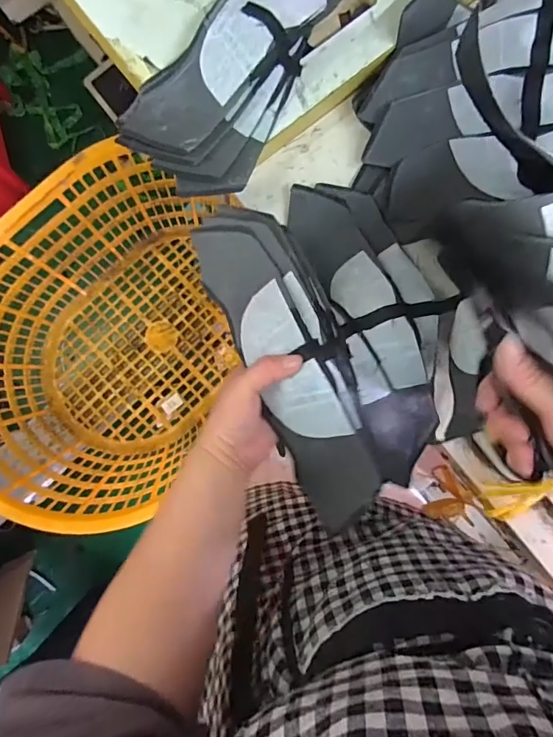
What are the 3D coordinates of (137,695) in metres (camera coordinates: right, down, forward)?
(-0.086, 0.200, 0.302)

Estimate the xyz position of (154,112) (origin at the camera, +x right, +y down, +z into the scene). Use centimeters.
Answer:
(-11.9, -25.0, 42.8)

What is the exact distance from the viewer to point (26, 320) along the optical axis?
83.1 cm

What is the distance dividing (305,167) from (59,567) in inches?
43.81

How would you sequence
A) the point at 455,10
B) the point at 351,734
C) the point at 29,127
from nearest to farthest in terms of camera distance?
the point at 351,734 → the point at 455,10 → the point at 29,127

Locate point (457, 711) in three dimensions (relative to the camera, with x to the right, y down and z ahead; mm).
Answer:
(73, 138, 204)

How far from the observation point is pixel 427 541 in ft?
1.386

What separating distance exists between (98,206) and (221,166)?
1.316 feet

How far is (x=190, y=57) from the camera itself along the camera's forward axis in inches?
16.52

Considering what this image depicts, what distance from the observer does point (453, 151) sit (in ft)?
1.451

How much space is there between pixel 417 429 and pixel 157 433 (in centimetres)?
59.5

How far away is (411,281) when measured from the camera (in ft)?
1.518

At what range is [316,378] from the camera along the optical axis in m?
0.401

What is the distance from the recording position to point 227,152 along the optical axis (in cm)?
44.4

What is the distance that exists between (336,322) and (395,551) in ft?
0.657

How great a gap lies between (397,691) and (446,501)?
0.406 metres

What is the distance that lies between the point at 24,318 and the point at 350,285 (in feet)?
2.111

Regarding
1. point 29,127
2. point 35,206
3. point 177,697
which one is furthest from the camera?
point 29,127

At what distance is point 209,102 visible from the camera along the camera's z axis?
1.403 ft

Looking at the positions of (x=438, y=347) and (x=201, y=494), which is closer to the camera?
(x=201, y=494)

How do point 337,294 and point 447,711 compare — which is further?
point 337,294

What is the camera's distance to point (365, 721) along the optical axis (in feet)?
0.655

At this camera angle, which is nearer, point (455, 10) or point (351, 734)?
point (351, 734)
